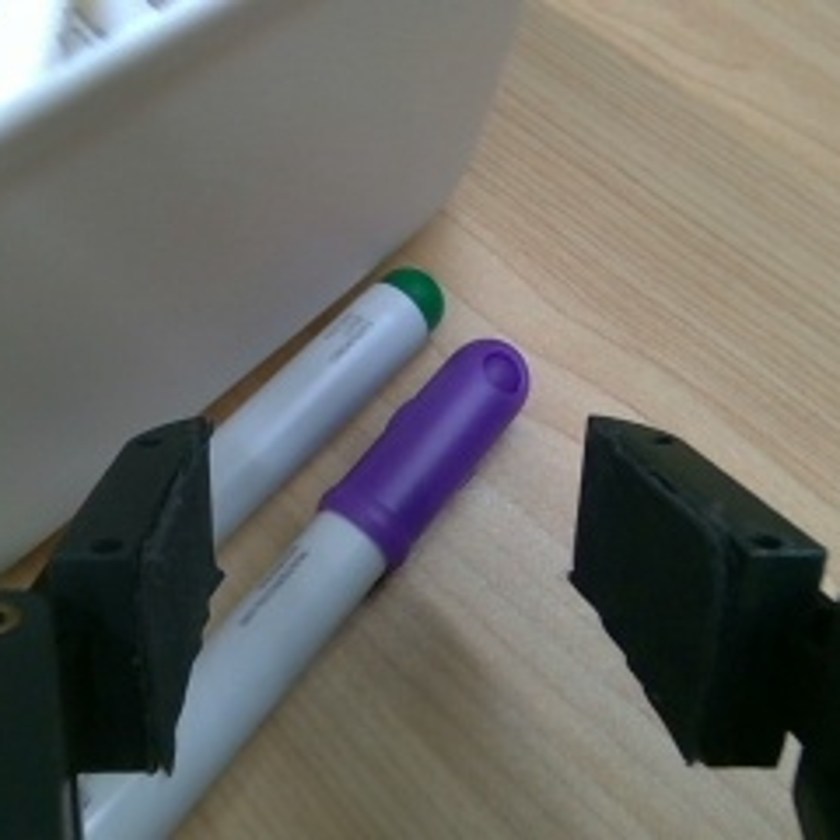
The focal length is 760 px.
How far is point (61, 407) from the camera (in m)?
0.094
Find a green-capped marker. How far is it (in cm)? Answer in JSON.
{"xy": [362, 351], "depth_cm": 13.6}
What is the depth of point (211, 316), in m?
0.107
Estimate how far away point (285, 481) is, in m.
0.131
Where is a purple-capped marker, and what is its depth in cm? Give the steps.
Position in the image: (414, 460)
Edges: (275, 570), (338, 625)
Size in the image = sqrt((338 - 275)^2 + (625 - 570)^2) = 84 px
True size: about 1.3 cm
Distance = focal length * true size / size in the image = 760 * 1.3 / 84 = 11.8 cm
